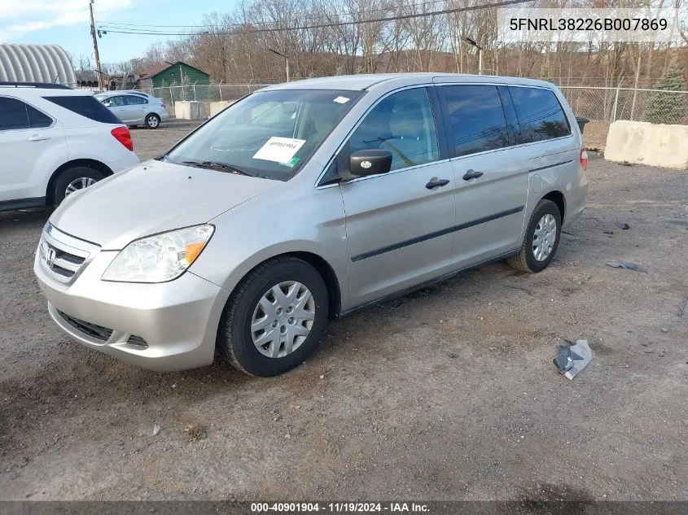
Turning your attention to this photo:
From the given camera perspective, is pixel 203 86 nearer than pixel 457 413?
No

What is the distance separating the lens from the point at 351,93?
157 inches

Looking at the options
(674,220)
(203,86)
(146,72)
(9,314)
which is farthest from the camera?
(146,72)

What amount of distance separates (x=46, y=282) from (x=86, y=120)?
15.4 feet

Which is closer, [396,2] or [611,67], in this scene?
[611,67]

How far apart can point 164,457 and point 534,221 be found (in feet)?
12.5

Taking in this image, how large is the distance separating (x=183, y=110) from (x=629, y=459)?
104ft

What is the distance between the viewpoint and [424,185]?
13.3 feet

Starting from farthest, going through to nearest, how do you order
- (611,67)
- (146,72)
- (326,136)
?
(146,72)
(611,67)
(326,136)

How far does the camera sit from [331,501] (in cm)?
254

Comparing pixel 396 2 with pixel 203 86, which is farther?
pixel 396 2

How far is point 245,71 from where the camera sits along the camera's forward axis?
53719 millimetres

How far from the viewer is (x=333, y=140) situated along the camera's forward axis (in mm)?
3662

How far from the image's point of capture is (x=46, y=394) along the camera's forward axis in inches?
133

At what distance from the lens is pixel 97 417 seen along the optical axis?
3.14 meters

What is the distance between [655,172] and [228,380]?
10935 mm

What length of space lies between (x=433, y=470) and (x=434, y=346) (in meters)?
1.35

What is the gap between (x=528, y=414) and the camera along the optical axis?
3.20 metres

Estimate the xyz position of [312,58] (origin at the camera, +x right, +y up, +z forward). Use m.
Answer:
(-2.73, 17.09, 48.59)

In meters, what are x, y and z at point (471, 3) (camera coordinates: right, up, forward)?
(7.42, 14.84, 33.00)

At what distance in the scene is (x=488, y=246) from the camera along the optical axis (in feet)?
15.7

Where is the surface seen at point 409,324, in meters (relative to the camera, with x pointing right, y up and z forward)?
(0.51, -0.52, 4.38)

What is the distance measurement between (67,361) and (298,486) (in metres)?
2.01
